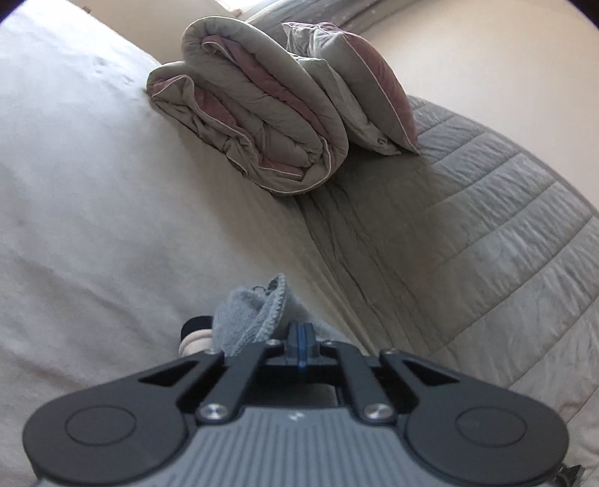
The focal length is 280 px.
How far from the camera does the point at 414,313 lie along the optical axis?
46.5 centimetres

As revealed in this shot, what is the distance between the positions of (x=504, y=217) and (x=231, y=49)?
25.83 inches

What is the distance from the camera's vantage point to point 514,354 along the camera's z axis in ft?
1.122

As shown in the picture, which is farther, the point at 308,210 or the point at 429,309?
the point at 308,210

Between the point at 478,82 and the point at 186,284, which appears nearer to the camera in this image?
the point at 186,284

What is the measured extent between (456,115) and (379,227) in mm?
534

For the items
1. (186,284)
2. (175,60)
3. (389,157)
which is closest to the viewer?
(186,284)

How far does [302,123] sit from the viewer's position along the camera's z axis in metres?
0.555

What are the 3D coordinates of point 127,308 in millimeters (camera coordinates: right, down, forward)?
(-103, 28, 146)

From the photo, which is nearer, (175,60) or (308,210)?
(308,210)

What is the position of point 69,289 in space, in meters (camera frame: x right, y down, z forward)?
(-0.126, 0.015, 0.117)

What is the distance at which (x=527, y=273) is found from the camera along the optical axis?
15.59 inches

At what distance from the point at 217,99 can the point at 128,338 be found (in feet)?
1.713

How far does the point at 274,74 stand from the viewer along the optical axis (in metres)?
0.479

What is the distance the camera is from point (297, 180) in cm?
61.7

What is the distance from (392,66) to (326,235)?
117.6cm

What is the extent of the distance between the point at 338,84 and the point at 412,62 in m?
0.957

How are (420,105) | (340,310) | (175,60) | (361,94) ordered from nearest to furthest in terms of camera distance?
(340,310), (361,94), (420,105), (175,60)

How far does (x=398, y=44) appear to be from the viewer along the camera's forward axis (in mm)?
1209

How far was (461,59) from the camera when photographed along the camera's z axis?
86.4 cm

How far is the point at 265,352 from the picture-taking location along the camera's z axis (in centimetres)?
10.4

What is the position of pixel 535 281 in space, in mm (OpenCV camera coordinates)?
(448, 33, 380)

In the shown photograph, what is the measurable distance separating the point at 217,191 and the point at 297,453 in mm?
381
